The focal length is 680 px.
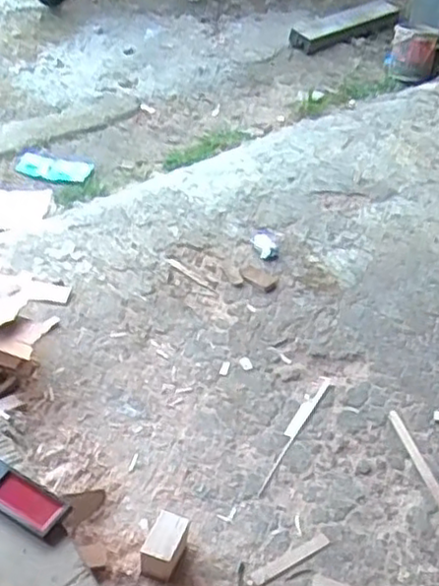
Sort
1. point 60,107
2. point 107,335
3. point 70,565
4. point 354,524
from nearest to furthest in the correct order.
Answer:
1. point 70,565
2. point 354,524
3. point 107,335
4. point 60,107

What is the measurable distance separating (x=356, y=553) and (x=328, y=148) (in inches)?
55.63

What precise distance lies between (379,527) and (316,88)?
6.089 feet

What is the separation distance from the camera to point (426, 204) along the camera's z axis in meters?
2.163

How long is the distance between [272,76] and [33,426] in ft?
6.089

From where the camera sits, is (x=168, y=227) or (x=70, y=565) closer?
(x=70, y=565)

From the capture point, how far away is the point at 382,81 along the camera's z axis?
2.752 m

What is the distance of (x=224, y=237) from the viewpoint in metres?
2.031

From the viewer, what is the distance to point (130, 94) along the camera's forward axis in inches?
106.58

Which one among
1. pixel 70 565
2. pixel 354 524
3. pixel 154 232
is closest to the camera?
pixel 70 565

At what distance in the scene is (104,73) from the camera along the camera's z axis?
284.1cm

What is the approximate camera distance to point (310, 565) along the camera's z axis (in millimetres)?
1336

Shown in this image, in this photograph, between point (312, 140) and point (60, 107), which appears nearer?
point (312, 140)

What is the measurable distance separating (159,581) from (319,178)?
4.517ft

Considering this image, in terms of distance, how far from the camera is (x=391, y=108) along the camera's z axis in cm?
255.7

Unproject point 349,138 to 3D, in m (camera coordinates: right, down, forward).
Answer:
(0.451, -0.523, 2.391)

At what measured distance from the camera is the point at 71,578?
25.02 inches

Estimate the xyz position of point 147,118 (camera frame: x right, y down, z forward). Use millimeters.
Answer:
(-248, -613, 2595)

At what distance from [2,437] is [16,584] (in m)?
0.163

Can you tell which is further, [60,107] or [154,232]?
[60,107]

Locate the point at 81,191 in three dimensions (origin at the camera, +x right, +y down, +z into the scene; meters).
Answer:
(-0.432, -0.314, 2.304)

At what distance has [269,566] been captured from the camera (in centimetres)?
133.5

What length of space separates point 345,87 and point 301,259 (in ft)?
3.583
